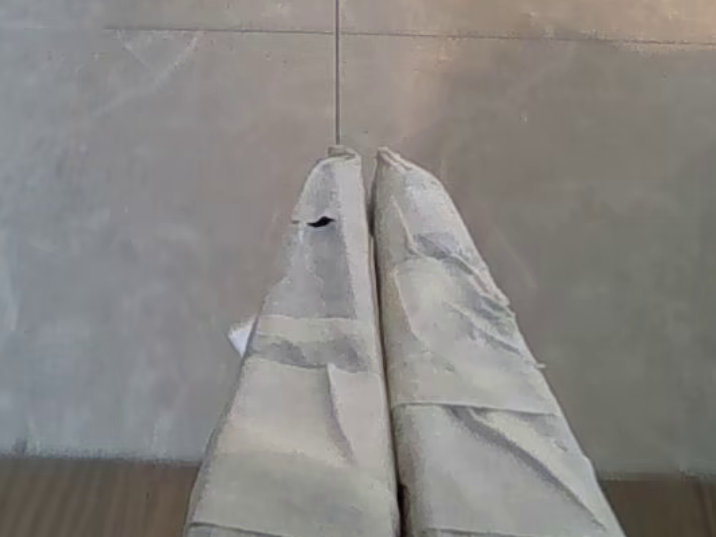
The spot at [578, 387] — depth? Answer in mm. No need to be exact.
About 863 mm.
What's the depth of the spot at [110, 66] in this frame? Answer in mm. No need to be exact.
Approximately 1098 mm.
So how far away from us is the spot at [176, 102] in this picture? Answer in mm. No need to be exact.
1065 mm or so.
